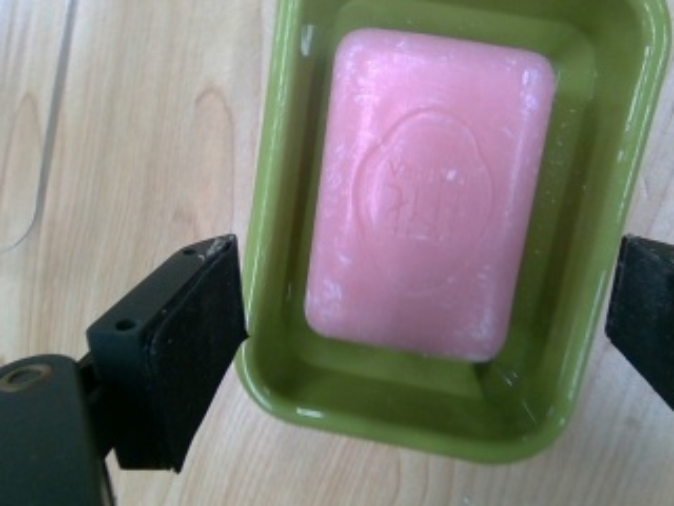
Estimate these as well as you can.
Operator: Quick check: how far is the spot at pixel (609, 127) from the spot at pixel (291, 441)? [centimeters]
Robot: 14.1
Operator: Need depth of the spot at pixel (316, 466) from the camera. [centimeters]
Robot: 16.6
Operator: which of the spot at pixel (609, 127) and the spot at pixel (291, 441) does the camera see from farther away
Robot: spot at pixel (291, 441)
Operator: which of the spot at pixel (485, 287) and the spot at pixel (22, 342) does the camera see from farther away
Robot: spot at pixel (22, 342)
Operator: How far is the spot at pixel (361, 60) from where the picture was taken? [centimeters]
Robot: 10.2
